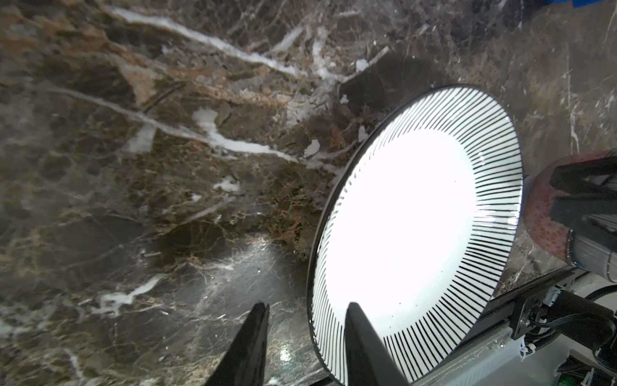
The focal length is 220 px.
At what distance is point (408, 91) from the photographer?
0.517ft

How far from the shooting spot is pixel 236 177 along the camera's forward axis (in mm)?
119

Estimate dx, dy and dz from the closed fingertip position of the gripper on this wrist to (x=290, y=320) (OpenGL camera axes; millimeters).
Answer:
(-10, -35, -63)

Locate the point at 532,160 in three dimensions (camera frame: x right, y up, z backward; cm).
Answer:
(27.3, 3.6, -26.0)

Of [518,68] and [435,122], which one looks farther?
[518,68]

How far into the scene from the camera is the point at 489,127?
0.154 metres

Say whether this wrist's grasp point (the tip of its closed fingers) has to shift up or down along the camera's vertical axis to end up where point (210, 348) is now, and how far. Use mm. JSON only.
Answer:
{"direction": "down", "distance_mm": 39}

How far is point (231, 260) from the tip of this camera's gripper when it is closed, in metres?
0.057

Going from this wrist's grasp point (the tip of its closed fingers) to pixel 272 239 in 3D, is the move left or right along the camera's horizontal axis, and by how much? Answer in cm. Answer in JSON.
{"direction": "left", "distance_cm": 2.0}

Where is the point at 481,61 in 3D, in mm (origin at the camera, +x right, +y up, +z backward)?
(149, 104, -184)

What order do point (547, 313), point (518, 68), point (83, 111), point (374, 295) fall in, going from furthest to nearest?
point (547, 313)
point (518, 68)
point (374, 295)
point (83, 111)

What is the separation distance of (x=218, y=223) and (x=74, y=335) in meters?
0.080

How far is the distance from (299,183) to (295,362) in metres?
0.131

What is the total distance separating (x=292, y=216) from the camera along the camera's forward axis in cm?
13.9

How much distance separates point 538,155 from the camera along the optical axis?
265mm

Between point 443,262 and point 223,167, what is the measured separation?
20.4cm

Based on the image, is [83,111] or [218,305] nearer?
[83,111]

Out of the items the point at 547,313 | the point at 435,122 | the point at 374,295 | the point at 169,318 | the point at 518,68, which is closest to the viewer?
the point at 169,318

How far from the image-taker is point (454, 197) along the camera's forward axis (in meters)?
0.184

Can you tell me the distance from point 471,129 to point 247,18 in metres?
0.160

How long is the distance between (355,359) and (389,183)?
104mm

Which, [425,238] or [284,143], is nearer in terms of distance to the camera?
[284,143]

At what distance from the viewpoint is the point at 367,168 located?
13.9 centimetres

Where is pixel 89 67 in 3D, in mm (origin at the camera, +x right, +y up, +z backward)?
(-87, 47, -86)

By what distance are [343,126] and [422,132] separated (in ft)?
0.182

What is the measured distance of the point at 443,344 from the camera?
0.599 feet

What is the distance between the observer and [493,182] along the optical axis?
182 millimetres
